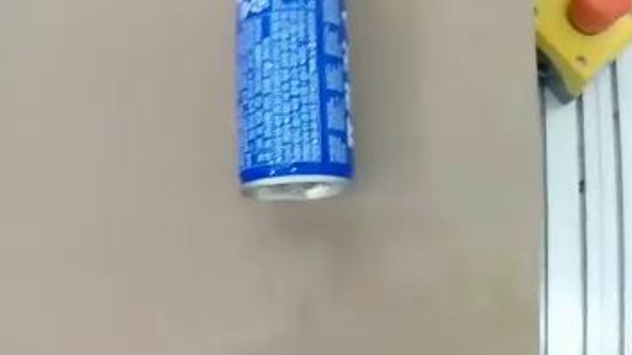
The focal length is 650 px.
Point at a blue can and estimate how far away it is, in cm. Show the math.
Location: (295, 99)
Edge pixels: (236, 54), (349, 52)
Size in the image = sqrt((349 - 236)**2 + (54 - 52)**2) = 113 px
Actual size ~ 5.0 cm
Distance = focal length * actual size / size in the image = 650 * 5.0 / 113 = 28.8 cm
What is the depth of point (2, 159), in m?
0.297
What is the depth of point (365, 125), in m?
0.320
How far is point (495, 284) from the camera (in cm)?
31.6
